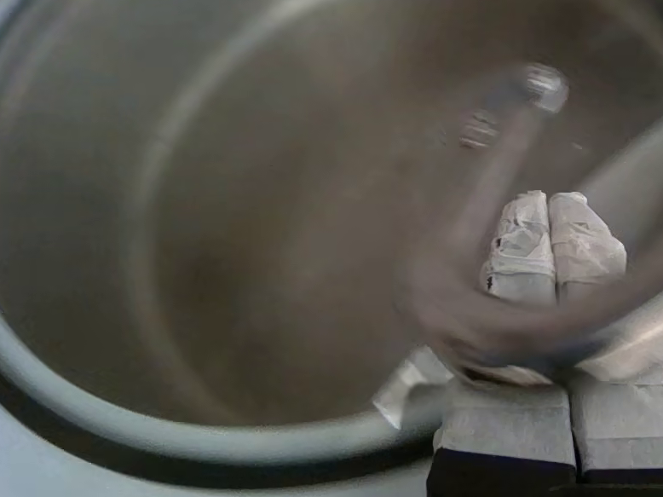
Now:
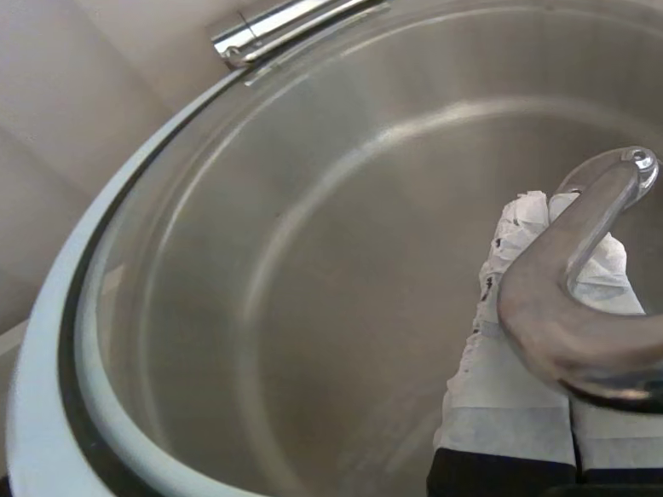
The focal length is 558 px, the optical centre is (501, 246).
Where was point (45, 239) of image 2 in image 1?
out of view
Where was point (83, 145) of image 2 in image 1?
out of view
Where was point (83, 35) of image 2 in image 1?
out of view
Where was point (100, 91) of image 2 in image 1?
out of view
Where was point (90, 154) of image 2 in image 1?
out of view
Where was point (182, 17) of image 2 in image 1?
out of view
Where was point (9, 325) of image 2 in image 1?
out of view
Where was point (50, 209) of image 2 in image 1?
out of view
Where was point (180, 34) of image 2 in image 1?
out of view
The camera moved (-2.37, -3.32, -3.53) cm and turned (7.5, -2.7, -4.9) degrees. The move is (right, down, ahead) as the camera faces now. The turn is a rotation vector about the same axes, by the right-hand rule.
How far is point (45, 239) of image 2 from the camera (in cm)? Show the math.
Same point in image 1: out of view, so can't triangulate
Estimated depth ~ 37.2 cm
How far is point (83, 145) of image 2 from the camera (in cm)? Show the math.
Same point in image 1: out of view, so can't triangulate
Estimated depth ~ 35.4 cm
